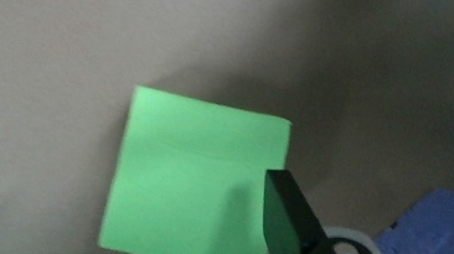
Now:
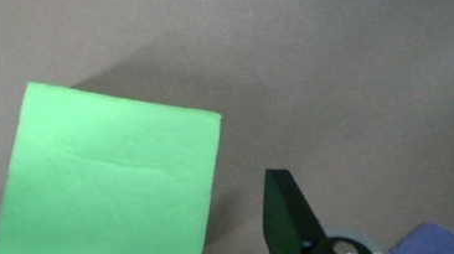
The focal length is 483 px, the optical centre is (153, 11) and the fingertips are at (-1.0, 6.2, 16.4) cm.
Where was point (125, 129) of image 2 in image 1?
[213, 128]
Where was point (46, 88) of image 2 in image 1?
[152, 92]
